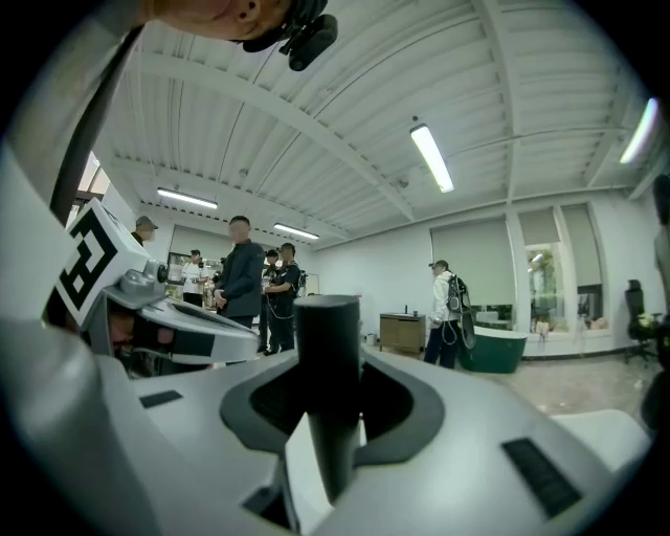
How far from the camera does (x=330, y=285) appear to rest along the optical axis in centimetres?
489.8

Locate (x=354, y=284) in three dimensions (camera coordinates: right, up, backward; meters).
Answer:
(0.499, -0.402, -4.253)

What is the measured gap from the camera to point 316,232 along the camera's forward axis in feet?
14.416

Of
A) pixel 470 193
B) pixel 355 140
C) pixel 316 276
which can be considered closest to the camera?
pixel 355 140

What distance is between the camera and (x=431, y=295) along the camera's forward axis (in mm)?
2859

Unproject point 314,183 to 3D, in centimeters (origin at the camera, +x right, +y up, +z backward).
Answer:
(-35.6, 142.8, -243.0)

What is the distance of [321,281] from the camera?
5.216 metres

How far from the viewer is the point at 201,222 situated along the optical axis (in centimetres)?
332.9

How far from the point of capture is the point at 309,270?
5.121 m

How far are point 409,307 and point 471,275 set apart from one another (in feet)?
4.524

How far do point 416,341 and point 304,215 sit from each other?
3342 millimetres

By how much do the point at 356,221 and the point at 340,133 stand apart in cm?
232.0

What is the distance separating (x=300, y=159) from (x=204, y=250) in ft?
11.820

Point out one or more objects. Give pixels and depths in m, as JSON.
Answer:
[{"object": "handle", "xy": [328, 355], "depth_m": 0.068}]

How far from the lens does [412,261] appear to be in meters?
3.249

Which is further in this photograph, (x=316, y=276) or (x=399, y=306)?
(x=316, y=276)

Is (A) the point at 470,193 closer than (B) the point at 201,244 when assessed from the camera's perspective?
Yes

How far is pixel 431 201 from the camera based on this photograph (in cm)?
265.7
